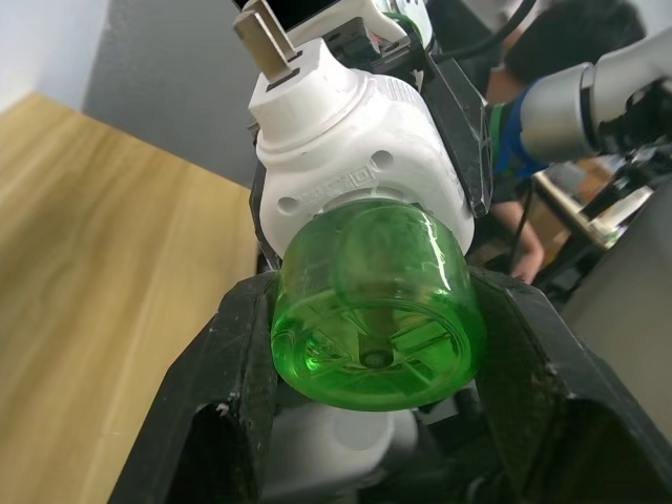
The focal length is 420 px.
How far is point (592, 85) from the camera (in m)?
0.263
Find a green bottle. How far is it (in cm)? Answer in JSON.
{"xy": [379, 330], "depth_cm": 7.8}
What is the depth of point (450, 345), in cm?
8.0
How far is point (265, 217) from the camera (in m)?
0.110
